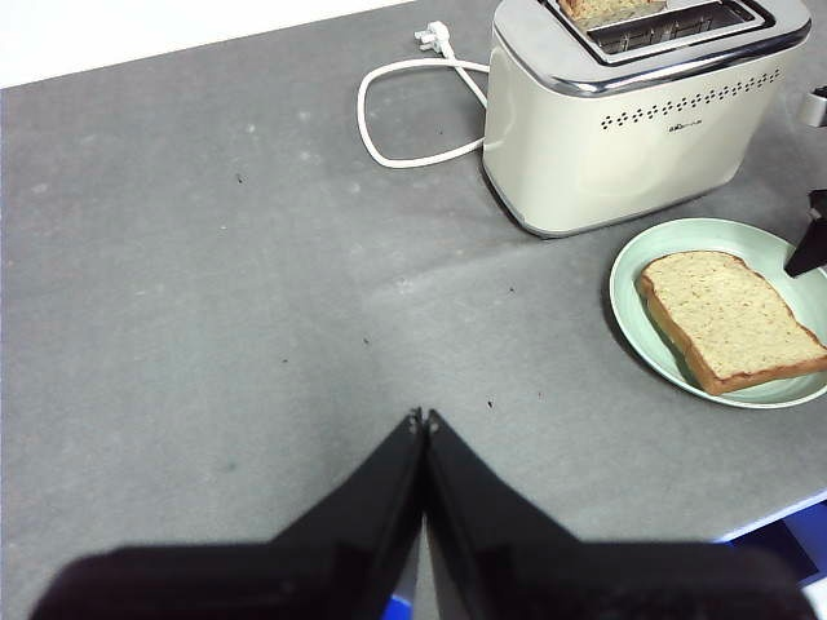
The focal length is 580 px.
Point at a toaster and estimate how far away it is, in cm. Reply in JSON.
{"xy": [633, 116], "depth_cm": 46.2}
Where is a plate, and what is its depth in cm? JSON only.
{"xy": [633, 265], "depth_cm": 54.3}
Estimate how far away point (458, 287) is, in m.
0.556
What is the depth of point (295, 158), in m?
0.666
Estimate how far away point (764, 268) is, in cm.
53.9
